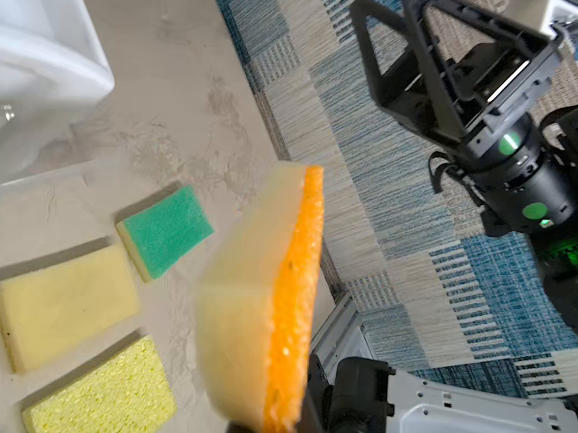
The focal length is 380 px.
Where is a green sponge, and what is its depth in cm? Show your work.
Location: (165, 230)
Edge pixels: (151, 206), (180, 257)
Size in pixels = √((180 − 151)² + (257 − 206)²) = 59 px
Real size ≈ 6.6 cm
Distance from the camera = focal length × real size ÷ size in pixels = 380 × 6.6 ÷ 59 = 42.5 cm
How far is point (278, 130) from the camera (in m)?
0.853
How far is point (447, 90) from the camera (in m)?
0.226
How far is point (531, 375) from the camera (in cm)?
68.1
